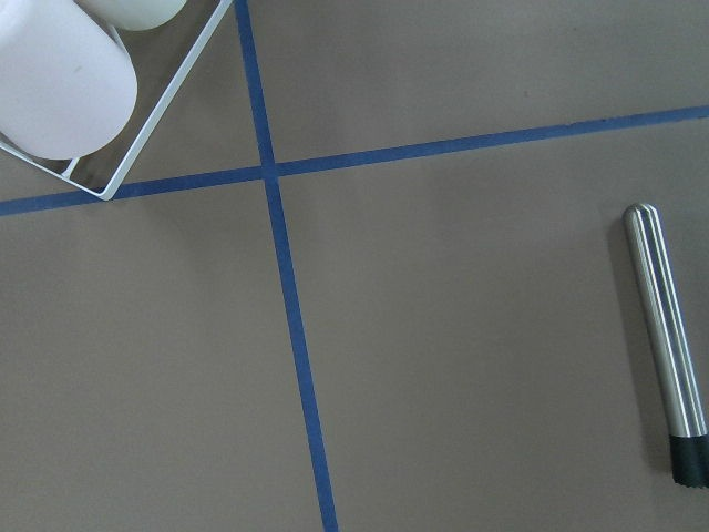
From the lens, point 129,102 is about 0.271 m away.
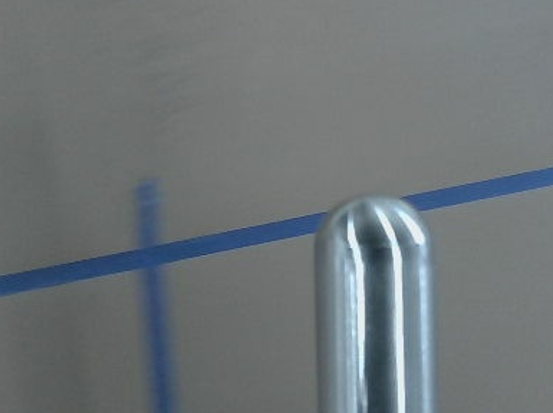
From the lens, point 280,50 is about 0.377 m away.
